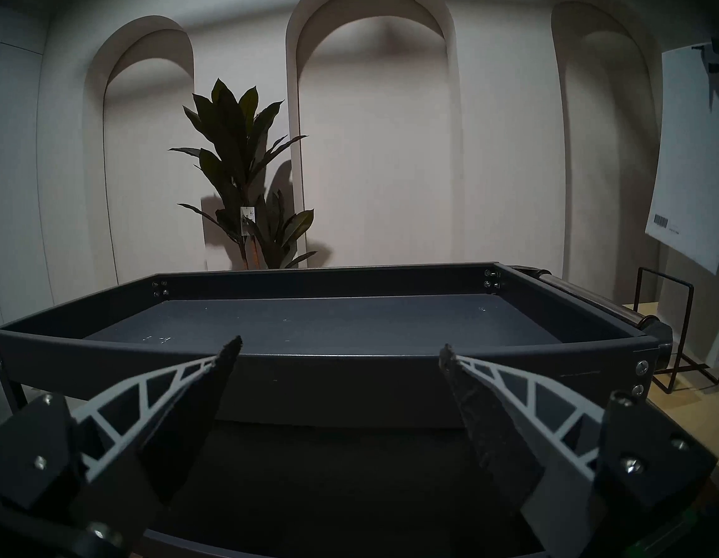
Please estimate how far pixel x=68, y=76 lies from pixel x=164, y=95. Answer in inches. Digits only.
27.7
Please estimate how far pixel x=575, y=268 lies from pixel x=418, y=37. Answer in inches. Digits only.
58.3
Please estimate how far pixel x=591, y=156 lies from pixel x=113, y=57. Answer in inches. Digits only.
112.1
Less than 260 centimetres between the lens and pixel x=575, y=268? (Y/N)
Y
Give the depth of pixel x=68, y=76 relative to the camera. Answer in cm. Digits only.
133.1
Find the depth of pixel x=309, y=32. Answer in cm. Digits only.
144.3
